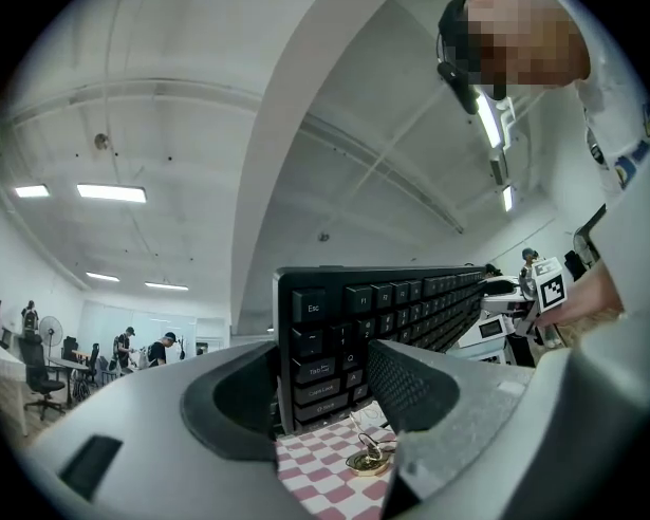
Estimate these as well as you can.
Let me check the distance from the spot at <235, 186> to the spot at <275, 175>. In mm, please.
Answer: Around 2009 mm, point to point.
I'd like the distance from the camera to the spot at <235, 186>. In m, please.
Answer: Its depth is about 2.353 m.
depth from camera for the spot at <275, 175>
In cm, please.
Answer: 90.9 cm, roughly.
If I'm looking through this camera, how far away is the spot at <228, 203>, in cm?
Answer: Its depth is about 258.9 cm.
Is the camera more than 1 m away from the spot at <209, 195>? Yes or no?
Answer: Yes
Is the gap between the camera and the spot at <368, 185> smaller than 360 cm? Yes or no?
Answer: Yes
